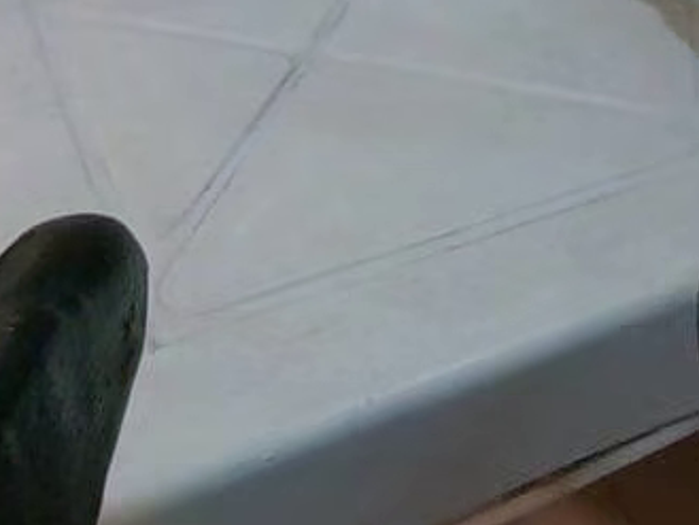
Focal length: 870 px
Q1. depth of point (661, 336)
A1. From where the picture was taken, point (661, 336) is about 170 millimeters away.

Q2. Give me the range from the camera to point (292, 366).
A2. Seen from the camera, point (292, 366) lies at a depth of 156 millimeters.

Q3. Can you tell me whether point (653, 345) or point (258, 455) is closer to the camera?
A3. Of point (653, 345) and point (258, 455), the lower depth value goes to point (258, 455).

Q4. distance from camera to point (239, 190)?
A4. The depth of point (239, 190) is 198 millimeters.

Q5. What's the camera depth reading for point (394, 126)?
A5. The estimated depth of point (394, 126) from the camera is 215 millimeters.

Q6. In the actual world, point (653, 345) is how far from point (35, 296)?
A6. The actual distance between point (653, 345) and point (35, 296) is close to 128 millimeters.

